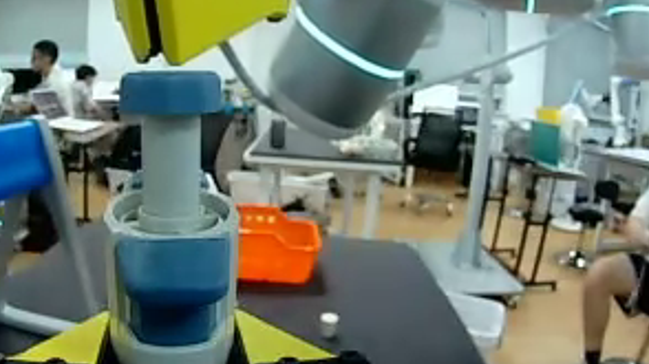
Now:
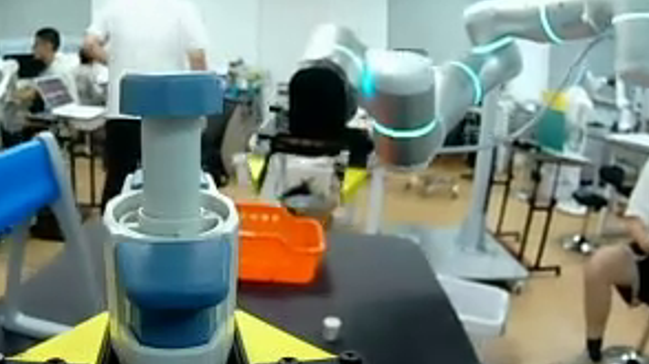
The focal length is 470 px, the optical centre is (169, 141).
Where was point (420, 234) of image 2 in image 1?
[416, 246]
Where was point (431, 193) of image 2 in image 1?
[425, 210]
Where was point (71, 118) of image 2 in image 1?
[66, 130]
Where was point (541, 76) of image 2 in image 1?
[536, 92]
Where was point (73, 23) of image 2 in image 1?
[70, 38]
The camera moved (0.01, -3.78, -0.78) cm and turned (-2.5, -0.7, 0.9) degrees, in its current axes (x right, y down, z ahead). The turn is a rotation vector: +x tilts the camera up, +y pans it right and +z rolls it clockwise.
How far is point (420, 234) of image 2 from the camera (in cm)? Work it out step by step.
Same point in image 1: (416, 246)
Lens distortion: too large to triangulate
Depth ≈ 257.6 cm
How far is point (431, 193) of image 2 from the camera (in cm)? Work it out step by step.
Same point in image 1: (425, 210)
Lens distortion: too large to triangulate
Depth ≈ 377.0 cm
